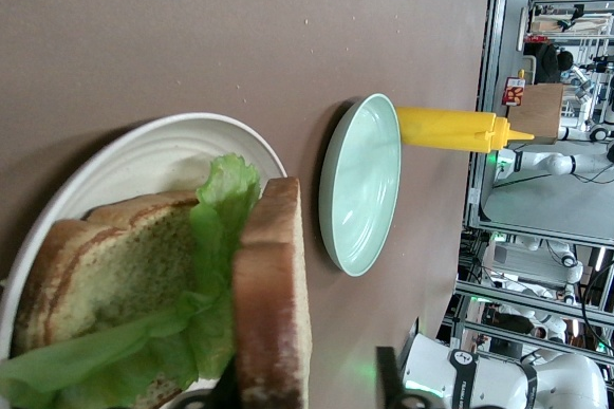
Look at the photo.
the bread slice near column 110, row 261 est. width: 2.0 inches
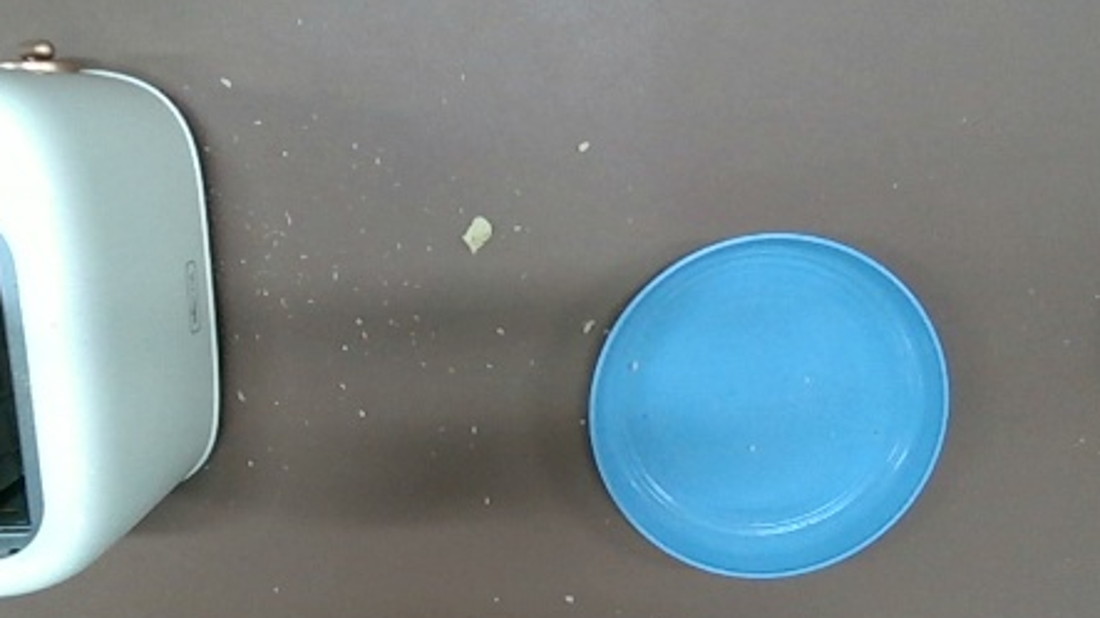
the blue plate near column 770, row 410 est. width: 7.9 inches
